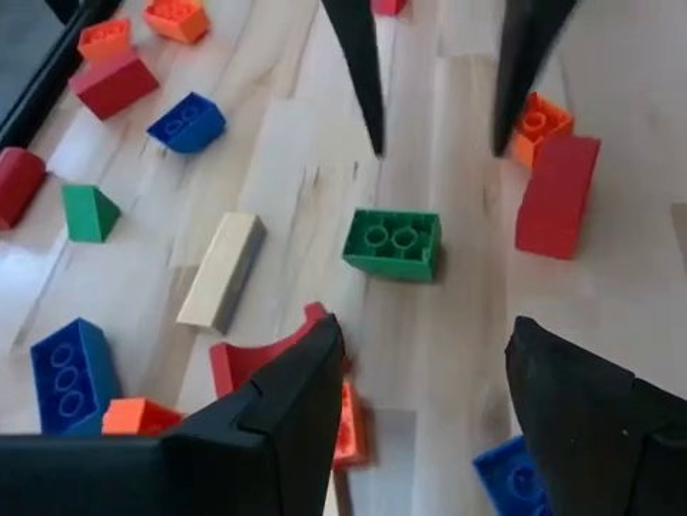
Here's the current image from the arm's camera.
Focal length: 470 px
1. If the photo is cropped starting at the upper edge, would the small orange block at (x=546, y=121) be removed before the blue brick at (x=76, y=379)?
Yes.
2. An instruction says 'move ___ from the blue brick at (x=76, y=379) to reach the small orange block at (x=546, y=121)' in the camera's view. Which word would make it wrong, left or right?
Left.
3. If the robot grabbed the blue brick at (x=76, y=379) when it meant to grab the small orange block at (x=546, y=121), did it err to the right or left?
Left.
